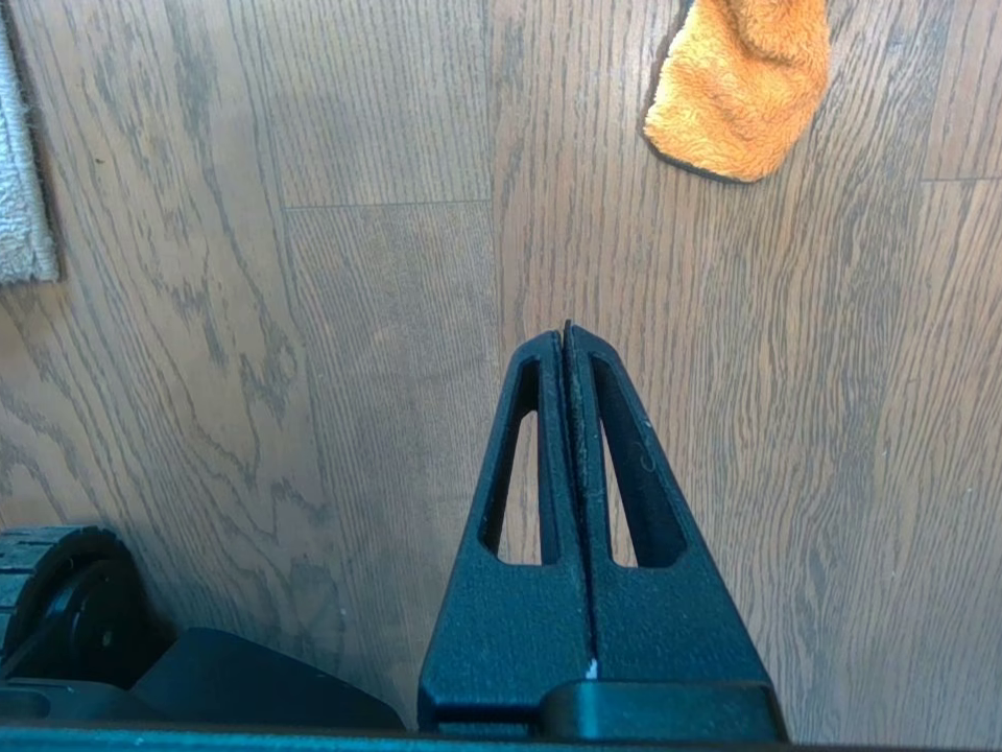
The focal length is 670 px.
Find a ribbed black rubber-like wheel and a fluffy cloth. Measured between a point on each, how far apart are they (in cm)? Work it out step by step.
Ribbed black rubber-like wheel: at (7, 581), depth ≈ 39.4 cm
Fluffy cloth: at (740, 90), depth ≈ 34.9 cm
Offset across the image ≈ 50.1 cm
Depth offset = 39.4 - 34.9 = 4.5 cm
Straight-line distance = √(offset across the image² + depth offset²) = √(50.1² + 4.5²) = 50.3 cm
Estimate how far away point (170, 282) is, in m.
0.42
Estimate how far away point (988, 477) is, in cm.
46.4
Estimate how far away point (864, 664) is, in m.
0.53
